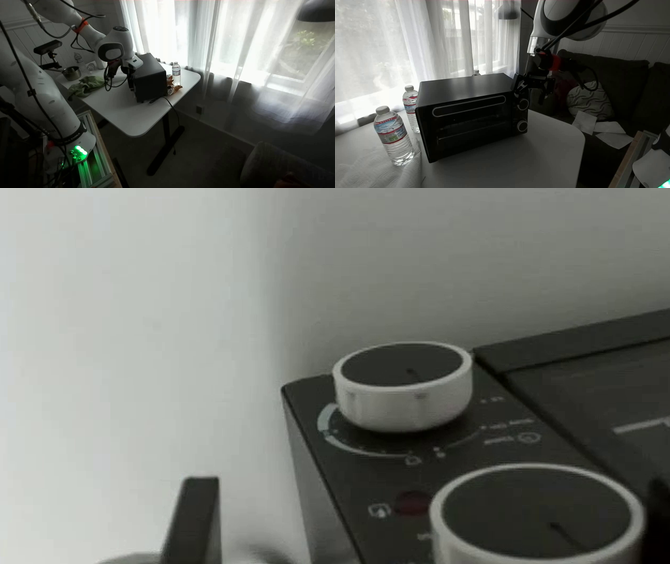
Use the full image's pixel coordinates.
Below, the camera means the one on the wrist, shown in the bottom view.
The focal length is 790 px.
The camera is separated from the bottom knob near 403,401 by 223 mm.
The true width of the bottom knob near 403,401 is 41 mm.
